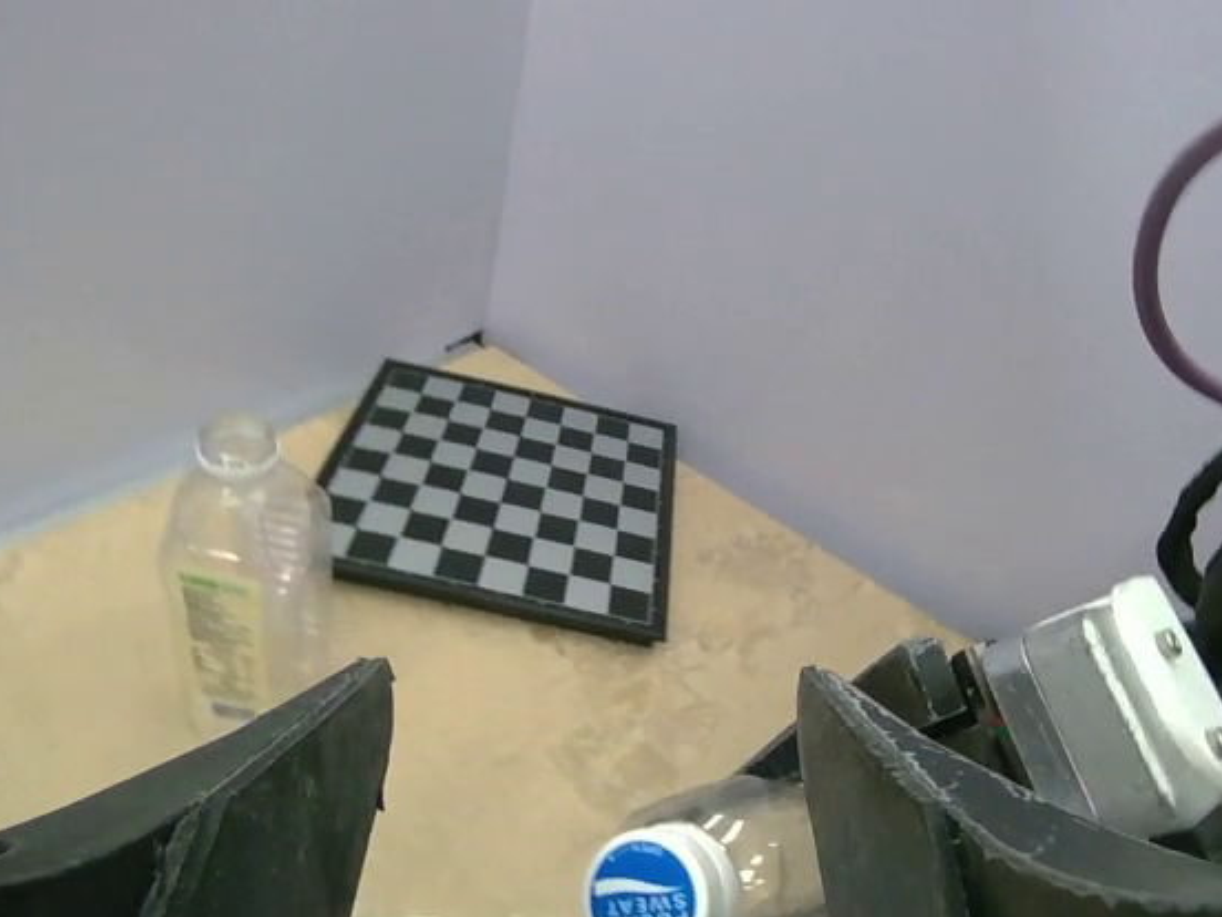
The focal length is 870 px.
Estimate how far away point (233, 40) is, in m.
0.611
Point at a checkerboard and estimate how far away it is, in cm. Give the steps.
Location: (490, 497)
Edge pixels: (329, 461), (669, 535)
Size in the image = √((669 − 329)² + (535 − 461)²) = 348 px
Real size ≈ 30.9 cm
Distance = focal length × real size / size in the image = 870 × 30.9 / 348 = 77.2 cm
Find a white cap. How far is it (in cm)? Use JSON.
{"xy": [663, 884], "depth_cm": 18.5}
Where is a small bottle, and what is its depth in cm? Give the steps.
Location: (244, 554)
Edge pixels: (162, 574), (330, 574)
Size in the image = 330 − 162 = 168 px
Real size ≈ 9.1 cm
Distance = focal length × real size / size in the image = 870 × 9.1 / 168 = 47.1 cm
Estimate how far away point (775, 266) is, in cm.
79.8
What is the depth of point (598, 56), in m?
0.809
